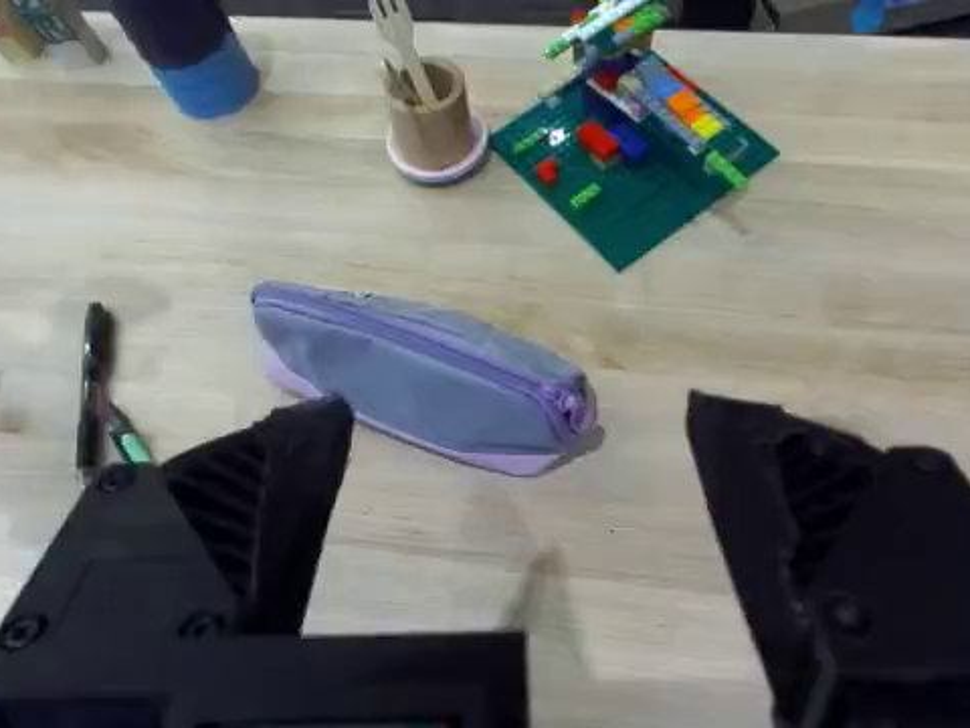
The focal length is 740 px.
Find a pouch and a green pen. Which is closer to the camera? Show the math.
Pouch: pixel (453, 385), depth ≈ 41.0 cm
Green pen: pixel (126, 437), depth ≈ 49.5 cm
Depths: 41.0 < 49.5
Answer: pouch
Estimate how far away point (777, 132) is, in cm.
56.6
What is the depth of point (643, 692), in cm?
41.3
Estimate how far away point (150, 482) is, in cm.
13.6
